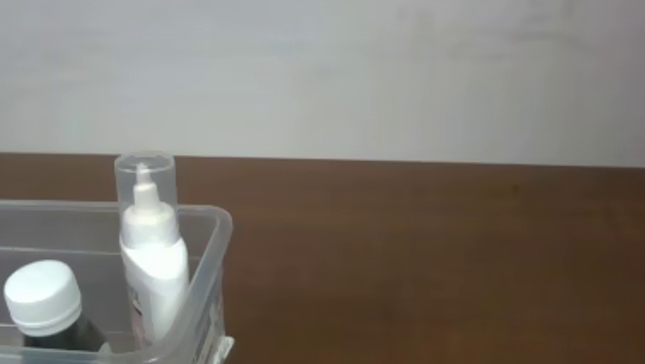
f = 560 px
Query: What is the true 3D distance from point (458, 180) to point (226, 221)?
Result: Roughly 33.2 cm
Query: What's the as-the-crow-flies distance from point (453, 229) to point (91, 84)?
Result: Roughly 42.9 cm
Query: Looking at this photo, what's the depth of point (526, 55)?
Result: Roughly 56.9 cm
Query: Is point (453, 229) further away from the camera than point (91, 84)? Write 1 for yes and 0 for no.
Result: 0
Query: Determine the distance from point (98, 180) to point (435, 64).
Result: Roughly 37.6 cm
